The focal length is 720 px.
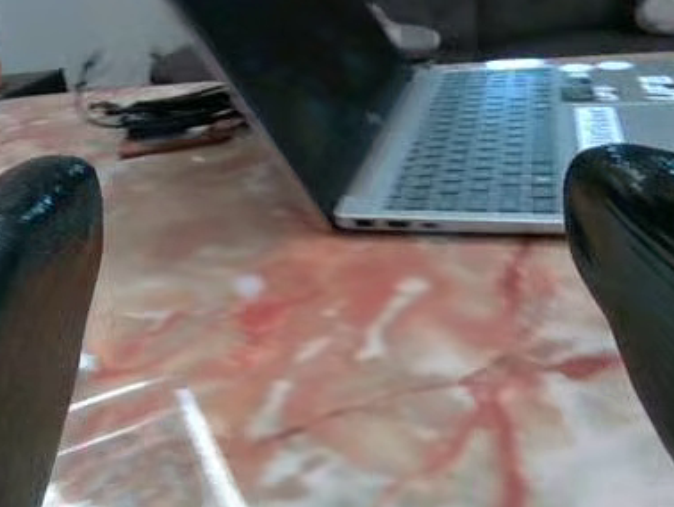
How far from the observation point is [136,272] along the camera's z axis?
447 millimetres

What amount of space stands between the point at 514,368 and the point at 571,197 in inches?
9.39

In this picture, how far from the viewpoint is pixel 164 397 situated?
0.330m

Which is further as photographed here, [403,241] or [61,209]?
[403,241]

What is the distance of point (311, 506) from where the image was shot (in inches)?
10.56

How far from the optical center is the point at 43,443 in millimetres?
77

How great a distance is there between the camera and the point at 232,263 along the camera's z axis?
0.445 metres

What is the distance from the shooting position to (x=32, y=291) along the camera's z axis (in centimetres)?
6.8

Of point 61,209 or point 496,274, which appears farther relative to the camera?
point 496,274

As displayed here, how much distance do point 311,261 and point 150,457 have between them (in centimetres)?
17.2

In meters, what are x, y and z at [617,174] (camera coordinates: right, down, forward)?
(0.033, -0.009, 0.089)

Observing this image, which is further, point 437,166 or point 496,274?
point 437,166

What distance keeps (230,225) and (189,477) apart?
0.777ft

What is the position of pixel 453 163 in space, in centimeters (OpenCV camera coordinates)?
(7.9, -6.3, 51.4)

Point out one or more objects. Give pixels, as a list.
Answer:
- clear tray (109, 502)

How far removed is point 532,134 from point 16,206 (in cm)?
51.5

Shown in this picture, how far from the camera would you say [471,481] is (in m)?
0.274

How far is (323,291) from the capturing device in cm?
40.3
